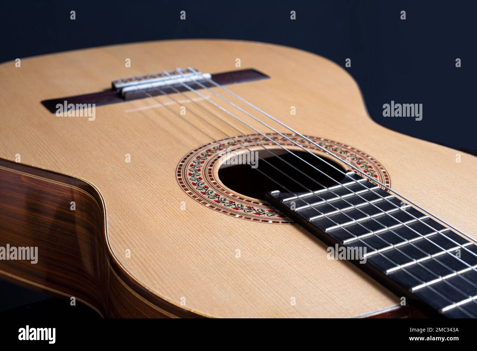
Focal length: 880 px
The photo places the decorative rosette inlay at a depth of 20.0 in.
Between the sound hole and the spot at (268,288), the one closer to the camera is the spot at (268,288).
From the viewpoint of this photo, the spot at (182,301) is 17.4 in away.
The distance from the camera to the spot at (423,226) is 19.0 in.
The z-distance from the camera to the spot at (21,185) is 21.8 in.
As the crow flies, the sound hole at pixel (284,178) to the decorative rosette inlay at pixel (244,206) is 3.7 in.
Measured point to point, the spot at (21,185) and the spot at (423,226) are 9.8 in apart.
